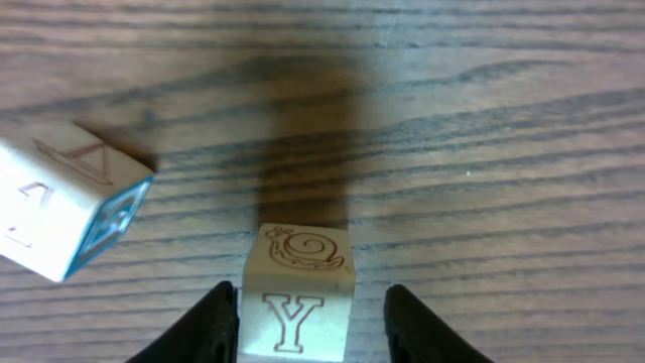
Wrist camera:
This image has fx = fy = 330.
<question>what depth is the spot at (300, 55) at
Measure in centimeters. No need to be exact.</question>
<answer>10 centimeters.</answer>
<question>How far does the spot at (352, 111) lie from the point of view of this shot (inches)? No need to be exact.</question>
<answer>4 inches.</answer>
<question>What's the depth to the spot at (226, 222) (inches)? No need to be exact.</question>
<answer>5 inches.</answer>
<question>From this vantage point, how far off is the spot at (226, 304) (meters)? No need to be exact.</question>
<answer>0.08 meters.</answer>
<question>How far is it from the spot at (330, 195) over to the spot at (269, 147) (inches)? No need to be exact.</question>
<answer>1 inch.</answer>
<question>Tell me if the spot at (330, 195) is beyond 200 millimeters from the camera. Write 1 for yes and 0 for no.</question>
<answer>0</answer>
